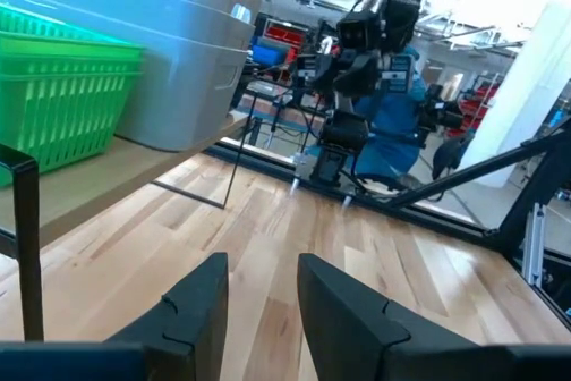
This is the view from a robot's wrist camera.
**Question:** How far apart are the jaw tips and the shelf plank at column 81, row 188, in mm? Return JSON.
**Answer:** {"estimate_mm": 131}

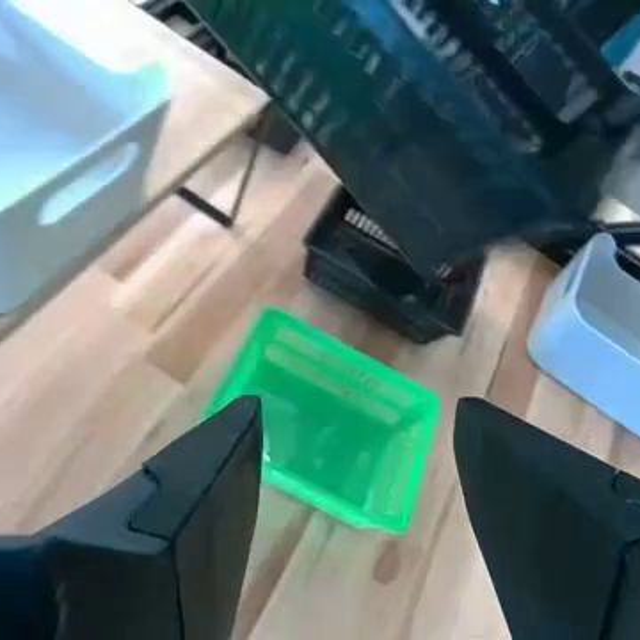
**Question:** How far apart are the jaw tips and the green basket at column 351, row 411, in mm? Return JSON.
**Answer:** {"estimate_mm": 367}

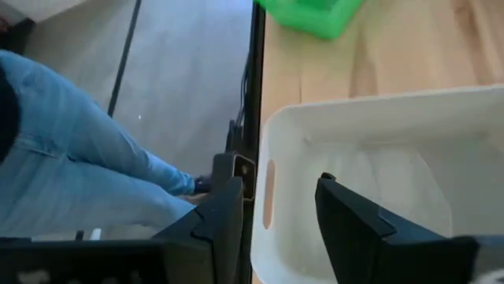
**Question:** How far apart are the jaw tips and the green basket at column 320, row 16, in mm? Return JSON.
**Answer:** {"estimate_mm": 232}

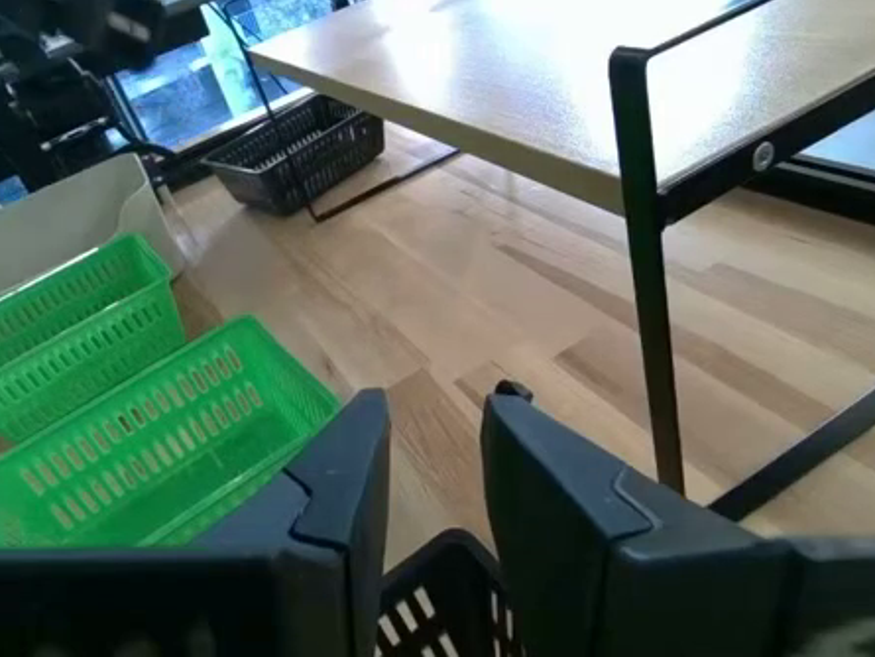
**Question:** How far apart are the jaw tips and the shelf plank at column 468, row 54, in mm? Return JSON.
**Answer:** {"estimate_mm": 228}

